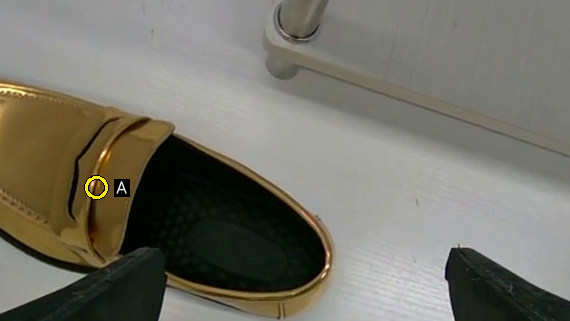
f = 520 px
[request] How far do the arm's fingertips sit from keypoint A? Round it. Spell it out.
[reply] Seventeen centimetres
